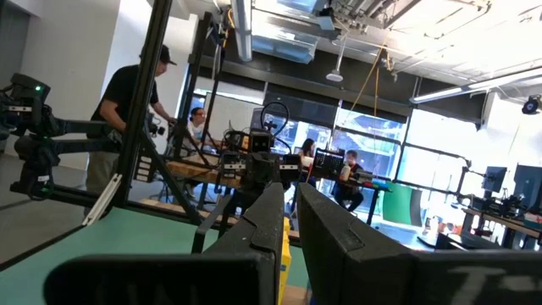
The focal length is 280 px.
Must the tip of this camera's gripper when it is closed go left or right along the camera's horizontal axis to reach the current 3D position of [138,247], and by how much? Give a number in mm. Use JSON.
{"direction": "left", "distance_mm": 274}

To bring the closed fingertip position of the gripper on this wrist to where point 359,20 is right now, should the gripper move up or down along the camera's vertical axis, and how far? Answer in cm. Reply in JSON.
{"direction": "up", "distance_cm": 163.9}

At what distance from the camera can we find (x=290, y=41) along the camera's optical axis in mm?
4267

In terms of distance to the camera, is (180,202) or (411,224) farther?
(411,224)

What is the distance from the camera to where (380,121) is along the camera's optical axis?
15.479ft

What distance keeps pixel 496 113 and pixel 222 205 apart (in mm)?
5847

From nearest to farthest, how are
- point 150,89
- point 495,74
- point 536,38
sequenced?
point 150,89 < point 536,38 < point 495,74

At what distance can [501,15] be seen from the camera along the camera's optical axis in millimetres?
3086

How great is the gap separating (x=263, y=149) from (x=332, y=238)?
58.2 cm

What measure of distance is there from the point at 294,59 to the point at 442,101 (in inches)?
104.57

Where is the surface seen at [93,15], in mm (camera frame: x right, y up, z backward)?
(-2234, 1719, -3483)

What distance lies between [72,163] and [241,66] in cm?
286.6

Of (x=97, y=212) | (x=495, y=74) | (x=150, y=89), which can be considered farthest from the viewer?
(x=495, y=74)

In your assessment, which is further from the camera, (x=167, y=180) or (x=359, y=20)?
(x=359, y=20)

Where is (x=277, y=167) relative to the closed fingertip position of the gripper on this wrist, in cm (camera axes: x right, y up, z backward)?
(0.8, -1.7, -47.9)

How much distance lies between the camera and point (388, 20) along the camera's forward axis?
3.376 m

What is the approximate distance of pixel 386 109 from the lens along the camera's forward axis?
4.710 metres

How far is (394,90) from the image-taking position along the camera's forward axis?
4.717m

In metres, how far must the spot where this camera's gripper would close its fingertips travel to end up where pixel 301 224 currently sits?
0.018

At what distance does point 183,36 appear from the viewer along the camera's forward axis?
3883 millimetres

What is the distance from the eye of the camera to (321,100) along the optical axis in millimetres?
4726

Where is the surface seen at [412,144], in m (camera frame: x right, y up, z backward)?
(2.448, 0.101, -4.680)

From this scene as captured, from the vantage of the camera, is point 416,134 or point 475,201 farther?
point 416,134

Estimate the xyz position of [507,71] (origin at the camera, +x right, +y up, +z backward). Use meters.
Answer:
(3.472, 1.141, -3.953)

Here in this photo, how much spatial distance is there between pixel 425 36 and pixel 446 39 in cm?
27.6

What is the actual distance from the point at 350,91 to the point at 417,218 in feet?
7.795

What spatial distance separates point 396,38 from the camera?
3910 mm
